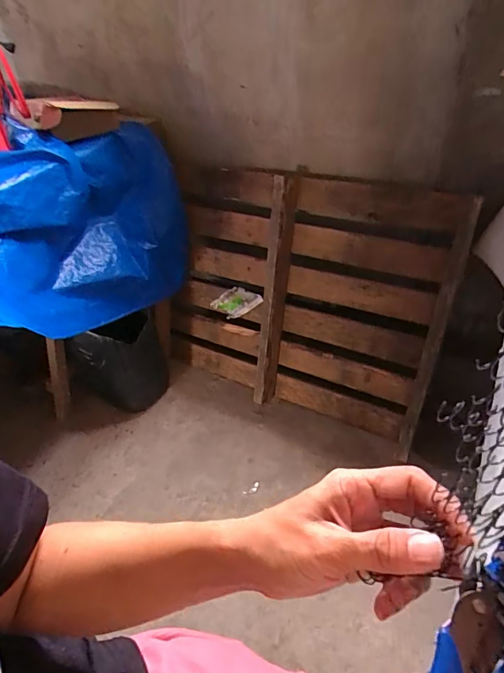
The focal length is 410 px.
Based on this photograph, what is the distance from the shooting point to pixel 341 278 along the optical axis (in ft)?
3.838

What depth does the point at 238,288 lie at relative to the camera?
4.390 ft

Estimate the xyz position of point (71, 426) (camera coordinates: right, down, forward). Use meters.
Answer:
(-0.608, 0.302, 1.371)

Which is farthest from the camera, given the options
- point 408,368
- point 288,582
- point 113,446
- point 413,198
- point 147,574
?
point 113,446

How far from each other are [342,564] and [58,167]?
3.601ft

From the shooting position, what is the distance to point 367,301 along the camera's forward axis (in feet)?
3.808

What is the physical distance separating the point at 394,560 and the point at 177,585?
138 millimetres

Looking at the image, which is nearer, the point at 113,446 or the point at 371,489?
the point at 371,489

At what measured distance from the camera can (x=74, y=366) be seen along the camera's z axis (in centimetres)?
133.1

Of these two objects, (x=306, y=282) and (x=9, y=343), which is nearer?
(x=306, y=282)

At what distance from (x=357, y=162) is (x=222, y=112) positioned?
1.325ft

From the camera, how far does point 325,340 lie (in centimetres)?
125.0

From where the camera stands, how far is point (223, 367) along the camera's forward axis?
1.457m

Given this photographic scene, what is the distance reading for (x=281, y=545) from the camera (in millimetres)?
219

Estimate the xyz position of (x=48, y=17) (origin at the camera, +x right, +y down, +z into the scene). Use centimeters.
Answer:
(-59.3, -92.7, 118.5)

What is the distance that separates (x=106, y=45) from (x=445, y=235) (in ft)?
3.523

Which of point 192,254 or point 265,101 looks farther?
point 192,254

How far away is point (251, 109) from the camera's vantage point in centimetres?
110.6

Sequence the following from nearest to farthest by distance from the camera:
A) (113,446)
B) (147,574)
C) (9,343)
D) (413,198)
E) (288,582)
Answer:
(288,582) < (147,574) < (413,198) < (113,446) < (9,343)

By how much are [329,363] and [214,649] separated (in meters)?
0.944

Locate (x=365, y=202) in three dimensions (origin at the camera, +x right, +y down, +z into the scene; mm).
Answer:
(301, -354, 1075)

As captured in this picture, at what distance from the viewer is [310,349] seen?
128.2 centimetres

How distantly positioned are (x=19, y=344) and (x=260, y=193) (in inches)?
39.96
